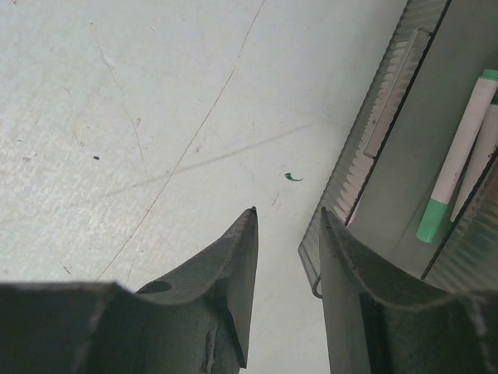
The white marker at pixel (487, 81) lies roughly 17.0 cm from the fingertips.
